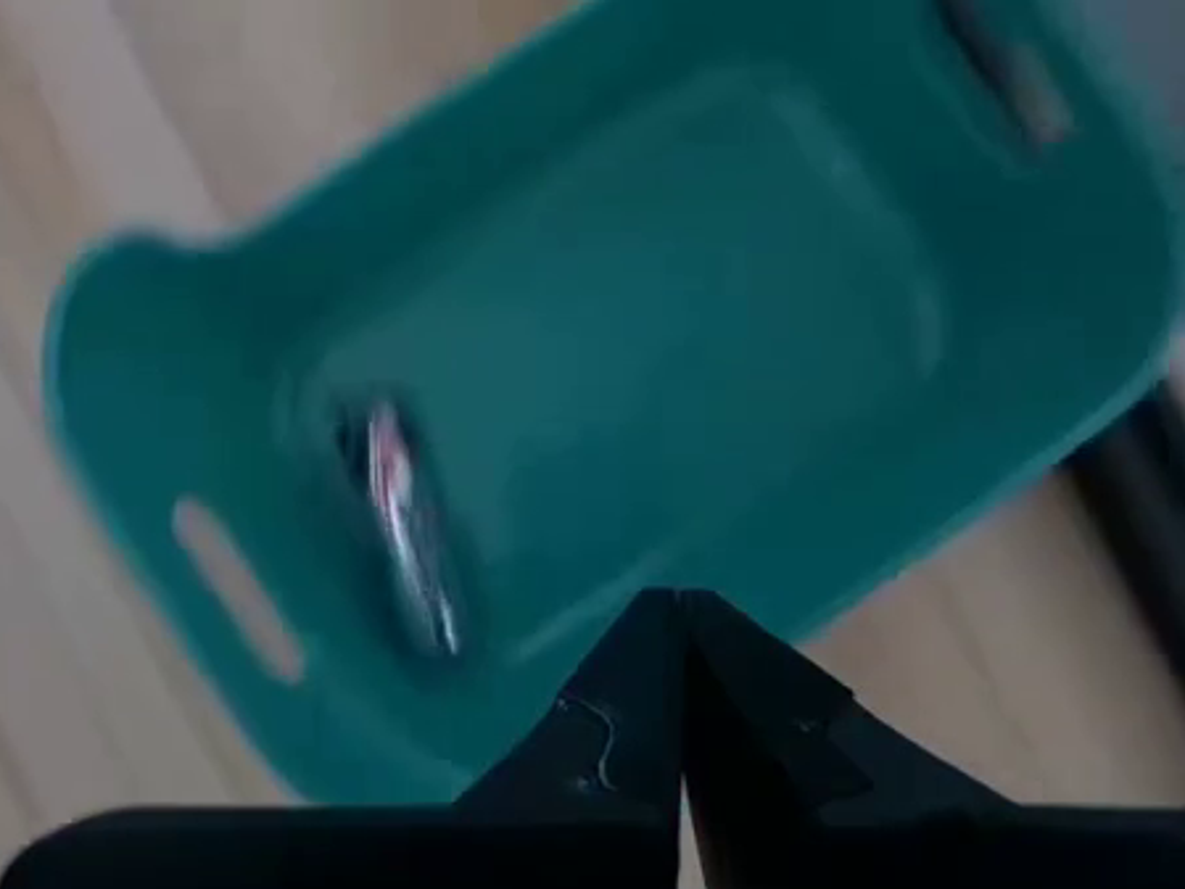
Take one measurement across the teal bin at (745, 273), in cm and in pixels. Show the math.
Real span ≈ 15.6 cm
Edge pixels: (151, 589), (1123, 108)
Span in the image = √((1123 − 151)² + (589 − 108)²) = 1085 px
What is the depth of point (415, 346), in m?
0.176
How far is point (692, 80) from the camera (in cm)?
17.1
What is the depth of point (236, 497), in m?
0.153
